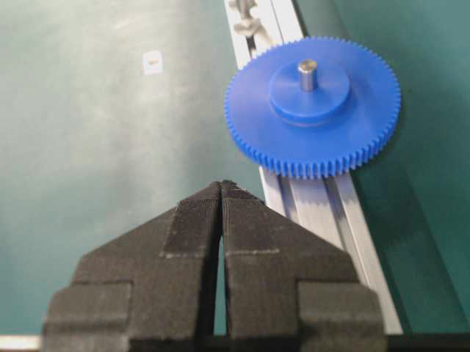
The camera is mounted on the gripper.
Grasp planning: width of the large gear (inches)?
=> 4.5
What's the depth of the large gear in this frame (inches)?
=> 12.2
